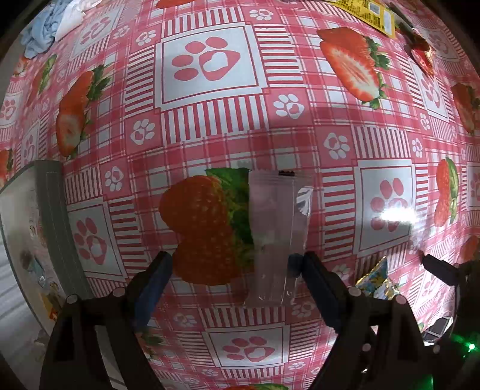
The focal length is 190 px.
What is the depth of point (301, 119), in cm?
10.2
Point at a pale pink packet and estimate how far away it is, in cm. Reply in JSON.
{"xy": [280, 201], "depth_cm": 9.7}
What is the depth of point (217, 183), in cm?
10.6
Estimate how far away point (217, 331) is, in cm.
13.1
